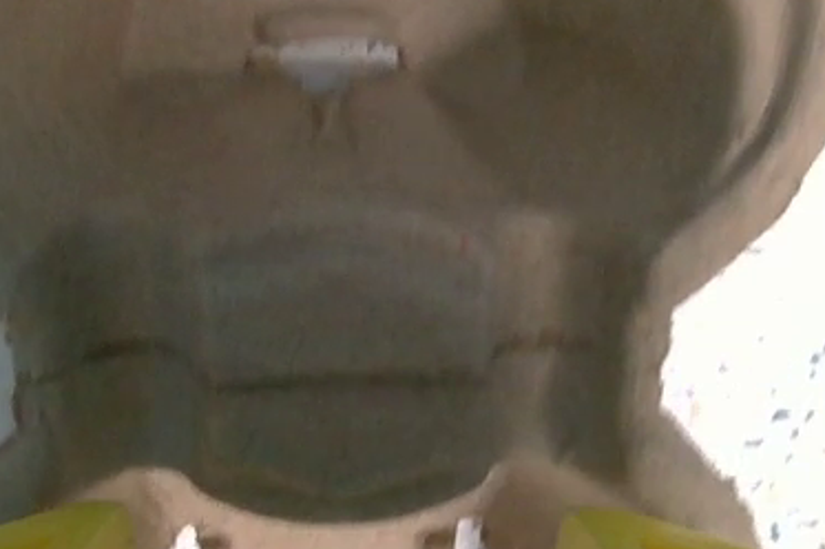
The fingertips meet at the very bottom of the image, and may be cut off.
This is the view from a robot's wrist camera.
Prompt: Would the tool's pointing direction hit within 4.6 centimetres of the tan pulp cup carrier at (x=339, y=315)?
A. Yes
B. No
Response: A.

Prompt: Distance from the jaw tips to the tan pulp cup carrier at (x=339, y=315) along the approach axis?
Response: 0.006 metres.

